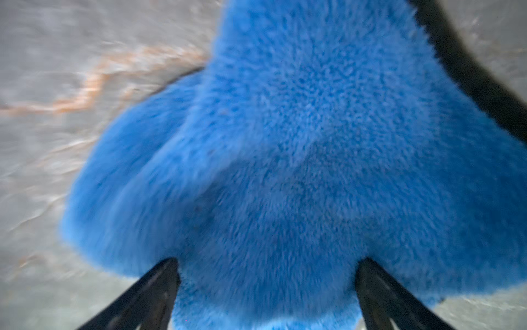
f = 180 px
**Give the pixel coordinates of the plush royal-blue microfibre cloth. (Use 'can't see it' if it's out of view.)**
column 313, row 143

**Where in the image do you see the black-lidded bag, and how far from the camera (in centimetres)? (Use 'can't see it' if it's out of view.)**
can't see it

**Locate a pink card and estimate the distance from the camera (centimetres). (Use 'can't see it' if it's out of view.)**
can't see it

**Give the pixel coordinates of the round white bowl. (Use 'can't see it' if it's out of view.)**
can't see it

